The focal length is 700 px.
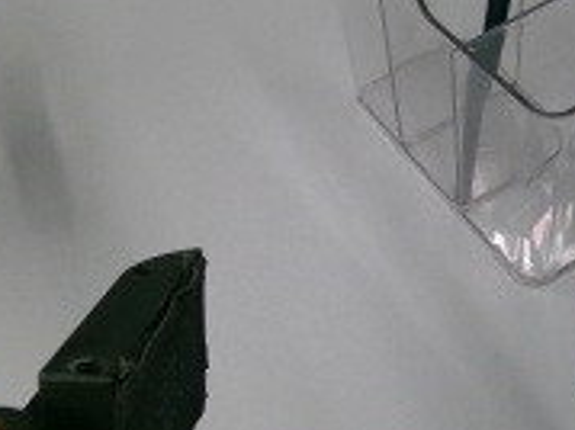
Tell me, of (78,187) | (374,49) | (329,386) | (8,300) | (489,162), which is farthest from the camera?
(78,187)

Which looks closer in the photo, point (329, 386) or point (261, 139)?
point (329, 386)

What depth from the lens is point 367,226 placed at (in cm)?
27.4

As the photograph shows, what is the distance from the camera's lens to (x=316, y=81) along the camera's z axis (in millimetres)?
330

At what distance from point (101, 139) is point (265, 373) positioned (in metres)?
0.154

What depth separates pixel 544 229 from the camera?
219 mm

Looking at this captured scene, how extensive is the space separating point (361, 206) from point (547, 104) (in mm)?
82

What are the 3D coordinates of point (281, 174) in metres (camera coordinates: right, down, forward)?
(-0.002, -0.017, 0.301)

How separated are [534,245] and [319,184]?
9.8 cm

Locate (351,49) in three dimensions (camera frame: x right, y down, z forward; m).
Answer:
(0.027, -0.068, 0.290)

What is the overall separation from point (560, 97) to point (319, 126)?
0.110 meters

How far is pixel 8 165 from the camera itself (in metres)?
0.343

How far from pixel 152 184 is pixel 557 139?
187mm

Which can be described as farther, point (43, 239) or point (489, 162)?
point (43, 239)

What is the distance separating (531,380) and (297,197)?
119 millimetres

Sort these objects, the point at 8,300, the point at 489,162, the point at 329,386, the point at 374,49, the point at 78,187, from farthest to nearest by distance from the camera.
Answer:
1. the point at 78,187
2. the point at 8,300
3. the point at 374,49
4. the point at 329,386
5. the point at 489,162

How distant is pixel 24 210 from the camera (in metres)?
0.324

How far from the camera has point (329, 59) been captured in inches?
13.30

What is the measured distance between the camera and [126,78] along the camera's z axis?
36.3 cm

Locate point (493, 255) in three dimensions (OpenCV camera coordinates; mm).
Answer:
(76, 15, 254)

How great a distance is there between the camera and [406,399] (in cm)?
22.8

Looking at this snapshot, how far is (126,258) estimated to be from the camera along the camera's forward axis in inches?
11.53

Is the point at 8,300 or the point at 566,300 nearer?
the point at 566,300
